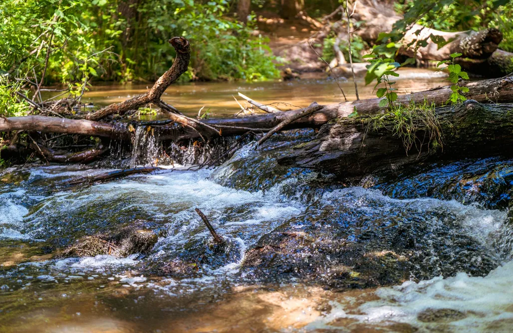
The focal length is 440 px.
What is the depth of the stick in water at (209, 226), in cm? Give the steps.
Endpoints: (195, 208), (221, 243)
Actual size ≈ 36.0 cm
Size in pixels = √((221 - 195)² + (243 - 208)²) = 44 px
Distance from the camera = focal length × actual size / size in pixels = 440 × 36.0 / 44 = 360.0 cm
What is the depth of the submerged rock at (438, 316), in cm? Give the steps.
Endpoints: (417, 315), (466, 315)
Actual size ≈ 28.2 cm
Size in pixels = 466 - 417 = 49 px
Distance from the camera = focal length × actual size / size in pixels = 440 × 28.2 / 49 = 253.2 cm
